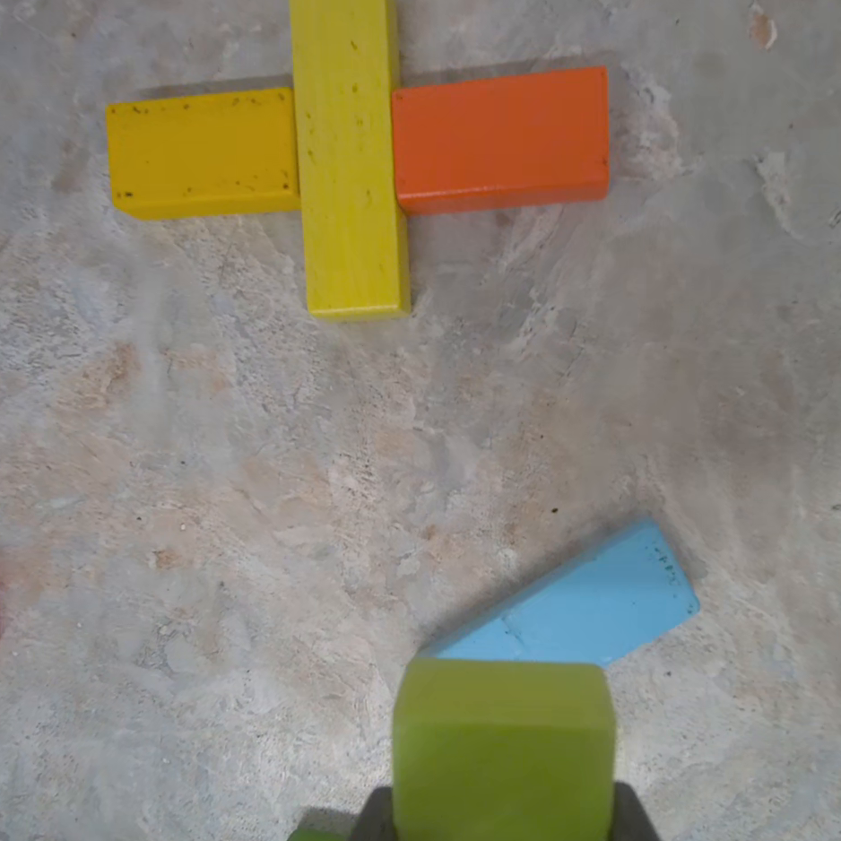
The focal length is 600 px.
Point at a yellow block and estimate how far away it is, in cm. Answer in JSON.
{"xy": [204, 153], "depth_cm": 18.3}
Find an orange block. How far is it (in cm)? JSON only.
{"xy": [499, 139], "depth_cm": 17.1}
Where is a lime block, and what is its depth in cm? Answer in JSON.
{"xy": [504, 734], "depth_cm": 7.5}
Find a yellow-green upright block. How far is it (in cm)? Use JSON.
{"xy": [350, 143], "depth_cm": 17.7}
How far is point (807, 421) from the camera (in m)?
0.181
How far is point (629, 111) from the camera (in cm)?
18.1
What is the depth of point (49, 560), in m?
0.216
